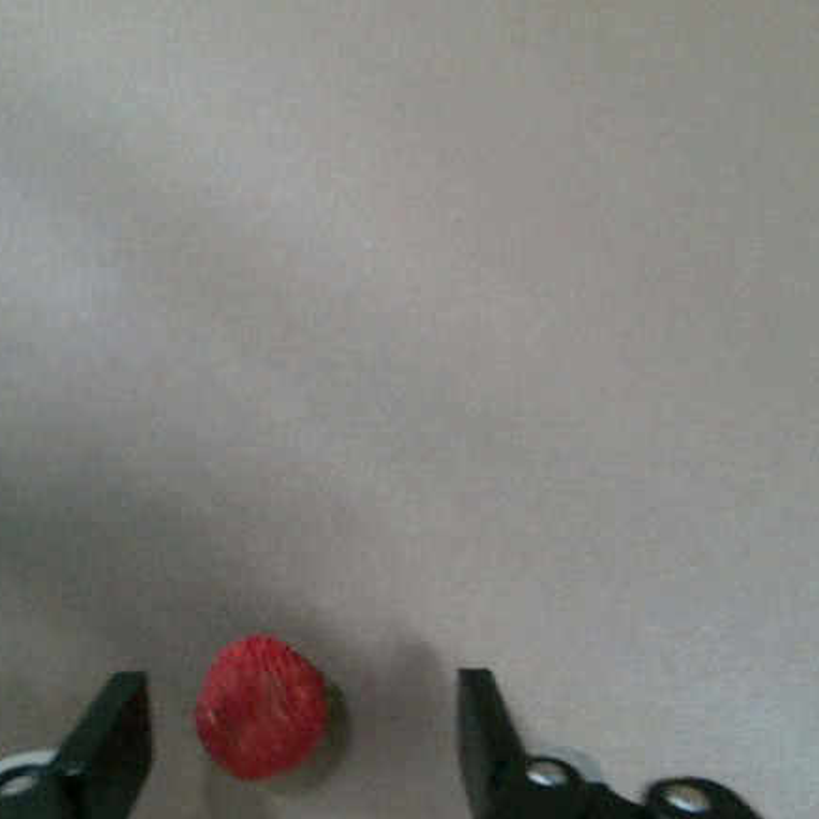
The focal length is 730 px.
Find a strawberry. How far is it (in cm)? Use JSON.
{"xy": [262, 705], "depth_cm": 16.6}
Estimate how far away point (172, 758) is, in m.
0.18
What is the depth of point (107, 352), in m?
0.22
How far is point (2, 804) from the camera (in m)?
0.11
